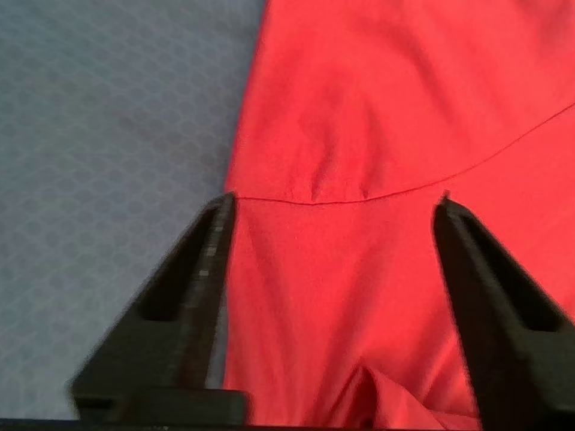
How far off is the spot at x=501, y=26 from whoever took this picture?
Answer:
0.198 m
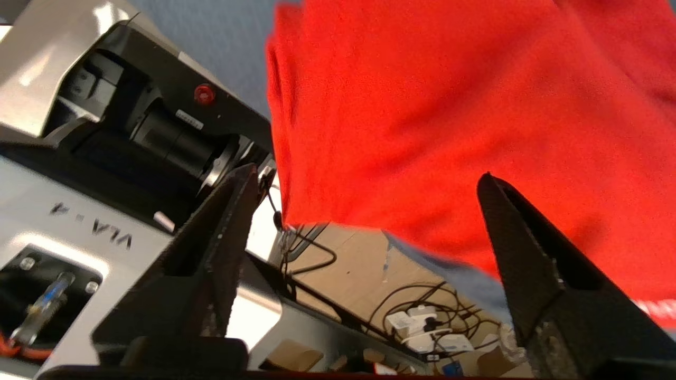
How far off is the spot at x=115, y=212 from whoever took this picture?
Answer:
0.298 m
